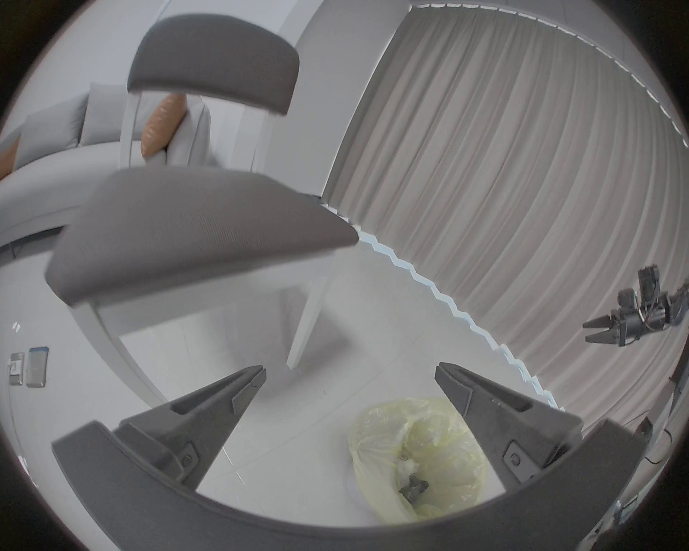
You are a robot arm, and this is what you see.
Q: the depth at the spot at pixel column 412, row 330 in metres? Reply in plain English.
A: The distance from the camera to the spot at pixel column 412, row 330 is 0.88 m.
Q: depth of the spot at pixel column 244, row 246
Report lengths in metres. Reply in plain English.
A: The z-distance from the camera to the spot at pixel column 244, row 246 is 0.15 m.
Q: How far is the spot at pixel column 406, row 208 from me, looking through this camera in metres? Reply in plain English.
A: The spot at pixel column 406, row 208 has a depth from the camera of 1.46 m.
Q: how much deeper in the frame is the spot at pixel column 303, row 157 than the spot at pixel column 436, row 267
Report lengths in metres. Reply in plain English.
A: Along the optical axis, the spot at pixel column 303, row 157 is offset behind the spot at pixel column 436, row 267 by 0.27 m.
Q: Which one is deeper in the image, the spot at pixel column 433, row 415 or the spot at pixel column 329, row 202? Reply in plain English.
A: As for the spot at pixel column 329, row 202 and the spot at pixel column 433, row 415, the farther away is the spot at pixel column 329, row 202.
